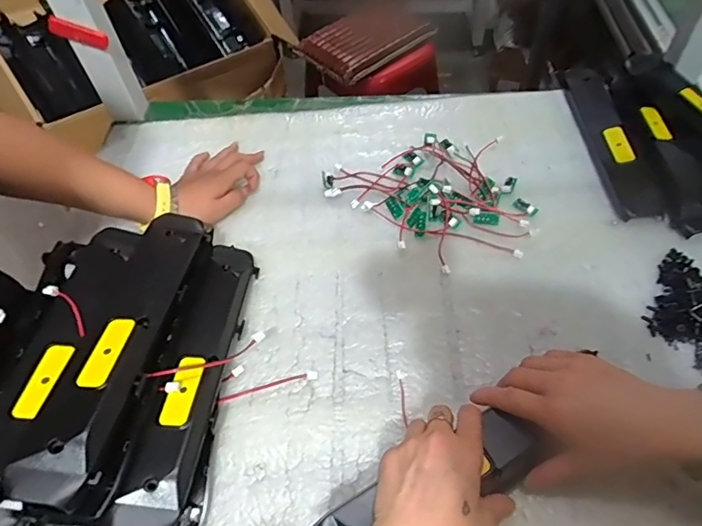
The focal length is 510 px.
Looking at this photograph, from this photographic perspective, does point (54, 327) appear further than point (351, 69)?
No

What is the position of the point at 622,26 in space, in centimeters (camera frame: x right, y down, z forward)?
(49.4, -43.1, 88.9)

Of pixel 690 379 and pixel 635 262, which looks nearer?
pixel 690 379

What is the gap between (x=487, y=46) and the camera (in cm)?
205.2

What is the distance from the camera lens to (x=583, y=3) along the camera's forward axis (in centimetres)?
109.1

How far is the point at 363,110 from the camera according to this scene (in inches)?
27.86

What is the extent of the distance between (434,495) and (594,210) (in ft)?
1.226

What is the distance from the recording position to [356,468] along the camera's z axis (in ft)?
1.411

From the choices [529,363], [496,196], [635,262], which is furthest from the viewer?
[496,196]

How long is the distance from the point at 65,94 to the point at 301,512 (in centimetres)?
110.0

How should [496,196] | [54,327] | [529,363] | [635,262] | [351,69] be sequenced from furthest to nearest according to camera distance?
1. [351,69]
2. [496,196]
3. [635,262]
4. [54,327]
5. [529,363]

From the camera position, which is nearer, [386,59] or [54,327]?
[54,327]

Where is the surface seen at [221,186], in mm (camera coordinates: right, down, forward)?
(-147, -87, 598)

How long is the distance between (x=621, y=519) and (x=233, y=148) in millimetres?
570

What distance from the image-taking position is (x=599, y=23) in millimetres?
1036

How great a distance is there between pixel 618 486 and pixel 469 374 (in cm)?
14.8

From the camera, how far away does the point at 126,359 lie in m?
0.409

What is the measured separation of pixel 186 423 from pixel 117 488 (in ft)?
0.204

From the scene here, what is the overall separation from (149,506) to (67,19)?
54.2 cm

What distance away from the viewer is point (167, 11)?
1.264 m

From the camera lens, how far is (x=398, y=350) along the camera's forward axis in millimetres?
486

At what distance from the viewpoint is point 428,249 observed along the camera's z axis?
54.7 cm

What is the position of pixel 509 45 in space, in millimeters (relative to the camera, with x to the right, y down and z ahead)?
(567, -777, 1779)
